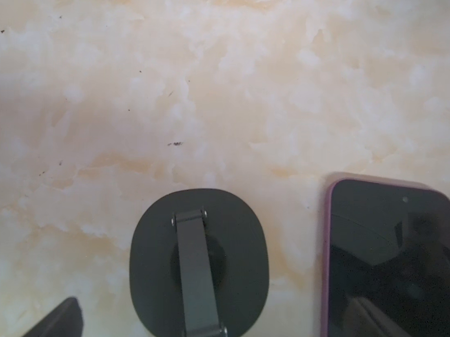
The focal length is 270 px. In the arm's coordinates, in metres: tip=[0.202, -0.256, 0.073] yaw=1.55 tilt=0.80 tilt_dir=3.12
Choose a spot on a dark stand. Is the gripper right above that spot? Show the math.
Dark stand: pixel (198, 265)
Spot straight below the gripper: (209, 302)
Error right in the image ≈ -0.006 m
Error up in the image ≈ 0.015 m
Image right, in the arm's axes = (cos(yaw), sin(yaw)) = (cos(1.55), sin(1.55)) = (0.021, 1.000)
Image up, in the arm's axes = (-sin(yaw), cos(yaw)) = (-1.000, 0.021)
Move = error right · image right + error up · image up = -0.006 · (0.021, 1.000) + 0.015 · (-1.000, 0.021) = (-0.015, -0.006) m
Target = tip + move = (0.202, -0.256) + (-0.015, -0.006) = (0.187, -0.262) m
Distance to move = √((-0.015)² + (-0.006)²) = 0.016 m
Lined up (within 0.02 m)? 0.016 < 0.02, so yes
